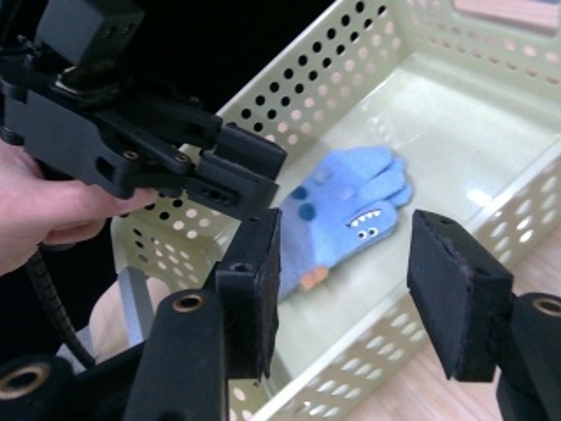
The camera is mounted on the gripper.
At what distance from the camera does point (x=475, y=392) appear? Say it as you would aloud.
seven inches
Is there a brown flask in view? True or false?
false
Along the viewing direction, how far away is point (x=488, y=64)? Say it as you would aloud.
ten inches
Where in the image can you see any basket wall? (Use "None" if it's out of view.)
(x=551, y=149)
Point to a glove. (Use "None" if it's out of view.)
(x=340, y=211)
